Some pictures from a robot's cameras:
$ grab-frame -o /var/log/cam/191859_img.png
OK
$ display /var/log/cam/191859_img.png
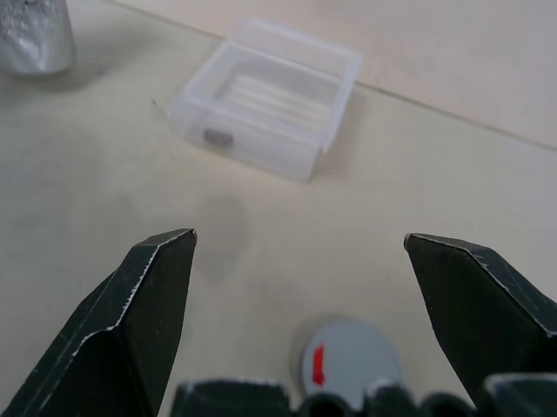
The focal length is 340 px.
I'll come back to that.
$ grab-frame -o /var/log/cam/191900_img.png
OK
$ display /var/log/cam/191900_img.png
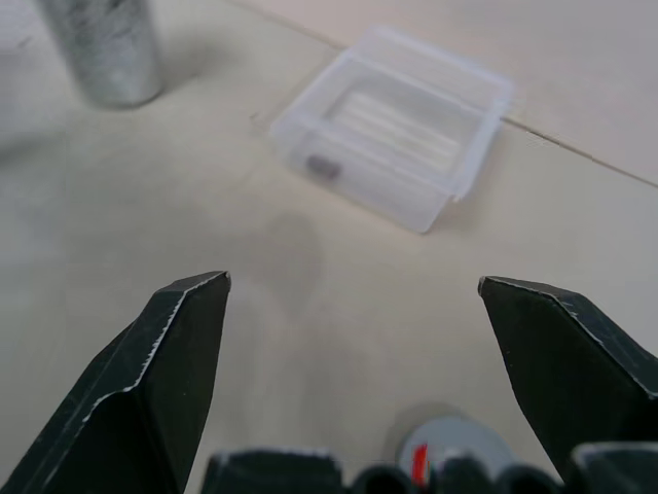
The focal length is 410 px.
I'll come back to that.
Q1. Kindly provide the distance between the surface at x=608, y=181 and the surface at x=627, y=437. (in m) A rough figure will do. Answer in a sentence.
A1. I get 0.28m.

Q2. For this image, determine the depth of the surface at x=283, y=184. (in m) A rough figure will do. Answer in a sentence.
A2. The camera is 0.24m from the surface at x=283, y=184.

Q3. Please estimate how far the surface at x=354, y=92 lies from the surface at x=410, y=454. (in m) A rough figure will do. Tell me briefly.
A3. ~0.24m

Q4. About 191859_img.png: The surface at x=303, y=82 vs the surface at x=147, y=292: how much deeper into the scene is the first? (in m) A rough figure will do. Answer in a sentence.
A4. It's 0.24m deeper.

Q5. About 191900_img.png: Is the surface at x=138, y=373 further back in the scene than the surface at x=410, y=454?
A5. no

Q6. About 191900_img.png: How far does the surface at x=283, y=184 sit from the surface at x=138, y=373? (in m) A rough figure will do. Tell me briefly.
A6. About 0.19m, straight-line.

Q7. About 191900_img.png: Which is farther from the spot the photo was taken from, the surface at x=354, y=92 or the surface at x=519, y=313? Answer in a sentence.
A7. The more distant is the surface at x=354, y=92.

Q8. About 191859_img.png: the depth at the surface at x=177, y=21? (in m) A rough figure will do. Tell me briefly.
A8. Close to 0.33m.

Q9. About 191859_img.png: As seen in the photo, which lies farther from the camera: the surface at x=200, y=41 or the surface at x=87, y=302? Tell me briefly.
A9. The surface at x=200, y=41.

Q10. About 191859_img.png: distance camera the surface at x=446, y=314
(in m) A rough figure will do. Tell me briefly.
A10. Roughly 0.08m from the viewpoint.

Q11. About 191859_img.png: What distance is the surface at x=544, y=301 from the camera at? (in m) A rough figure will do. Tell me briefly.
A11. Maybe 0.06m.

